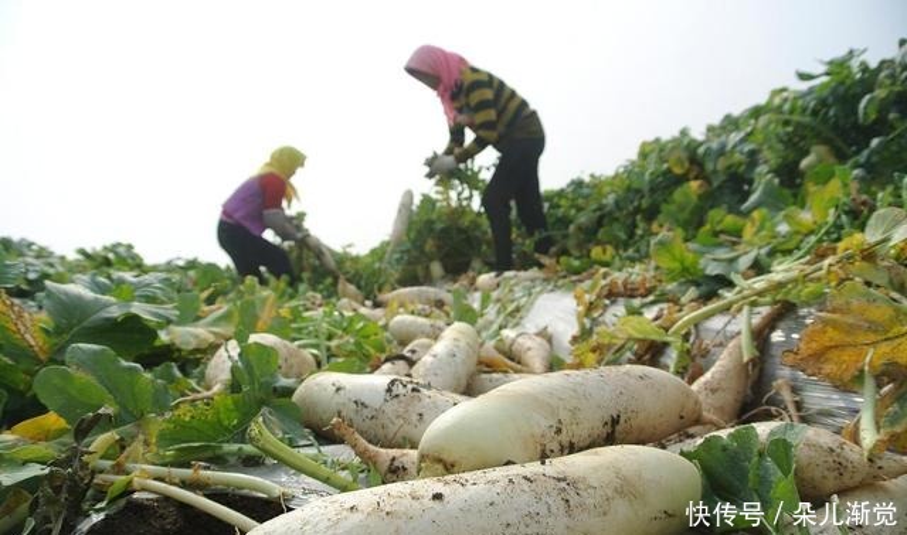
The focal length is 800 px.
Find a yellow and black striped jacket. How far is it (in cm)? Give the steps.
Location: (489, 113)
Edge pixels: (454, 105), (540, 125)
Size in the image = √((540 - 454)² + (125 - 105)²) = 88 px
Actual size ≈ 55.2 cm
Distance from the camera = focal length · actual size / size in the image = 800 · 55.2 / 88 = 501.8 cm
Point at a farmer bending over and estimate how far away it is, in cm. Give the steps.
Location: (493, 130)
Edge pixels: (440, 48), (542, 252)
Size in the image = √((542 - 440)² + (252 - 48)²) = 228 px
Actual size ≈ 142.7 cm
Distance from the camera = focal length · actual size / size in the image = 800 · 142.7 / 228 = 500.7 cm
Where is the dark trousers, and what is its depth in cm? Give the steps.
Location: (519, 191)
Edge pixels: (510, 268), (520, 139)
Size in the image = √((520 - 510)² + (268 - 139)²) = 129 px
Actual size ≈ 80.1 cm
Distance from the camera = focal length · actual size / size in the image = 800 · 80.1 / 129 = 496.7 cm
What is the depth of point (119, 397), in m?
1.569
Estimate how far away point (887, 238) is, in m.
1.794
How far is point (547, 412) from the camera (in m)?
1.583
